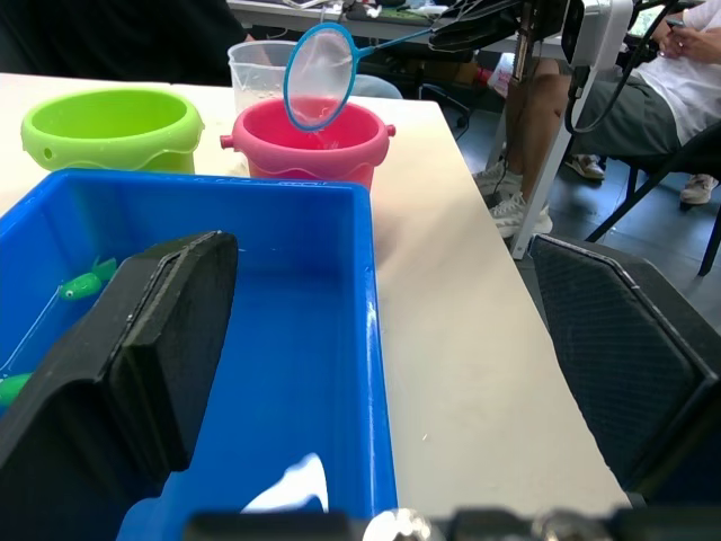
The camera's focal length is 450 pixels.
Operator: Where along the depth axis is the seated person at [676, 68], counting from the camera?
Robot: 1.276 m.
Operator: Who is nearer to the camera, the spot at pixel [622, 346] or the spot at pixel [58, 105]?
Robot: The spot at pixel [622, 346].
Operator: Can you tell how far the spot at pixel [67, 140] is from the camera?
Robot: 0.273 m.
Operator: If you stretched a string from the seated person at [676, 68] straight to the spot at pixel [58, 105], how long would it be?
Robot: 1.567 m.
